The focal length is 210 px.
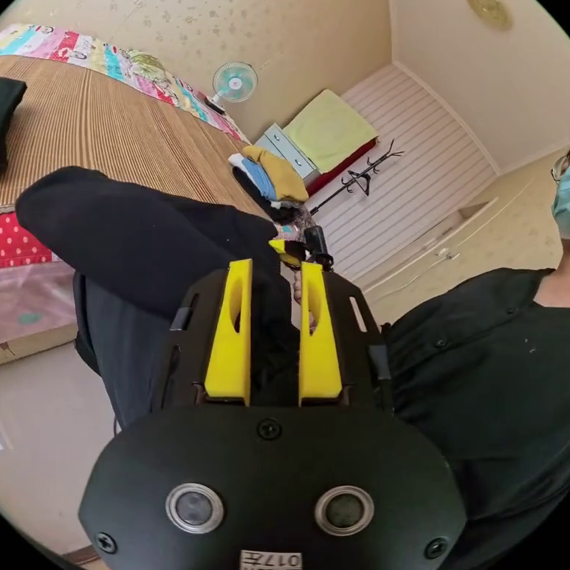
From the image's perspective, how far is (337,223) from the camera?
2.861 m

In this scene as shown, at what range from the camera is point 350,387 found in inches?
2.58

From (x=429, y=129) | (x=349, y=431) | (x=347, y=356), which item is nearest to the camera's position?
(x=349, y=431)

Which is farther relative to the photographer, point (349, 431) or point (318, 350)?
point (318, 350)

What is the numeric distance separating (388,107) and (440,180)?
1326 millimetres

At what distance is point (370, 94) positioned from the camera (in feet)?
7.148

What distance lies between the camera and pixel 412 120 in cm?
209.7

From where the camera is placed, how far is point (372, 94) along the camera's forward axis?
7.122 feet

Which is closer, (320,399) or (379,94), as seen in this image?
(320,399)

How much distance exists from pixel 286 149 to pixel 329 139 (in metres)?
0.604

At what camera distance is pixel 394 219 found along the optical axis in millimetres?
2592

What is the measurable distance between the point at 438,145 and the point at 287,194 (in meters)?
2.896

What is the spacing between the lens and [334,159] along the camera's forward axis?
2.364 meters

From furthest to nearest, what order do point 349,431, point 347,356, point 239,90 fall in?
point 239,90
point 347,356
point 349,431

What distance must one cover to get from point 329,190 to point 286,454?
306.2 centimetres

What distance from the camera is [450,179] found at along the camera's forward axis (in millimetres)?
2150

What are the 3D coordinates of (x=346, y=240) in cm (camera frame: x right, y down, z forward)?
(89.4, -63.4, 289.9)

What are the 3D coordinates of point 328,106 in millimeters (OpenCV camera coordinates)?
(612, -2410, 2172)

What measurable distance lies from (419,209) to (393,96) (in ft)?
5.958

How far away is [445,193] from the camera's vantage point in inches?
87.76

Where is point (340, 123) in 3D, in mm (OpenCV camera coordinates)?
(749, -2116, 2205)

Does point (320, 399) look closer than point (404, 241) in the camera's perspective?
Yes

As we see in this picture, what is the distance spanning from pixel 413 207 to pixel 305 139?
5.772ft
